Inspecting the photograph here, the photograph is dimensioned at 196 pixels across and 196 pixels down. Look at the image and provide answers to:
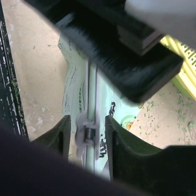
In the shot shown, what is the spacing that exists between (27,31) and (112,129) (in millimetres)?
290

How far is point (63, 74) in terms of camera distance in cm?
32.6

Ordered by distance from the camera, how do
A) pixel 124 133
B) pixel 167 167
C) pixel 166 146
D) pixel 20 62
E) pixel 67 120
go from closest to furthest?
pixel 167 167, pixel 124 133, pixel 67 120, pixel 20 62, pixel 166 146

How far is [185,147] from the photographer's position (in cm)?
3.5

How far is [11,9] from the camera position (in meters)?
0.297

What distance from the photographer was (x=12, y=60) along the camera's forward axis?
11.91 inches

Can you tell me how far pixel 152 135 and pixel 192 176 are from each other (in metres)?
0.374

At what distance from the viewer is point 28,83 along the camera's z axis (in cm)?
31.1

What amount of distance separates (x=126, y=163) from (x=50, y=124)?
0.284 m

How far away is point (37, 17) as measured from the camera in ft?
1.013

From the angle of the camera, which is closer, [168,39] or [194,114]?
[168,39]

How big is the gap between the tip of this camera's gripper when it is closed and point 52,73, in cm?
20.3

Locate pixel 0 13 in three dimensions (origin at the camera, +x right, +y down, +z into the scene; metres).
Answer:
(-0.184, -0.160, 0.292)

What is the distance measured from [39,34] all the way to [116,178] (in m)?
0.307

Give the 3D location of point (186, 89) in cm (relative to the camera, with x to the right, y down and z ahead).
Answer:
(16.5, -1.6, 30.6)

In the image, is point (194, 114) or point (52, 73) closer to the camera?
point (52, 73)

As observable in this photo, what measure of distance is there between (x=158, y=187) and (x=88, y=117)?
104 millimetres

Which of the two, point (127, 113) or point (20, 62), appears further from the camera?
point (20, 62)

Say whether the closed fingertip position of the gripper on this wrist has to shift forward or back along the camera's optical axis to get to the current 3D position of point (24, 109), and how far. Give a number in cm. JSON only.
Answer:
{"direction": "forward", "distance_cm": 16.3}

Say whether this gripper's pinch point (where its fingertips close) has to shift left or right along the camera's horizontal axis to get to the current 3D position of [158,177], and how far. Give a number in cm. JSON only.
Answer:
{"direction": "right", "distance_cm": 2.5}

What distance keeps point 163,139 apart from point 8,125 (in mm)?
348

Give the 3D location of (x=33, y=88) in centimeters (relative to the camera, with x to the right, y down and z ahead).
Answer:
(-12.9, -2.0, 31.4)

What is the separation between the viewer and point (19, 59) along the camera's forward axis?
306 millimetres

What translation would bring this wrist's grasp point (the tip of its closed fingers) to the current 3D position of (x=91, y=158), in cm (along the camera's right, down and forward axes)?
(0.3, 4.0, 0.1)

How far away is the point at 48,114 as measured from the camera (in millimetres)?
323

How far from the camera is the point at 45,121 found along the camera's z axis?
0.323 m

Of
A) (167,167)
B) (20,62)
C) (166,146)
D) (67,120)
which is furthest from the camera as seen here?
(166,146)
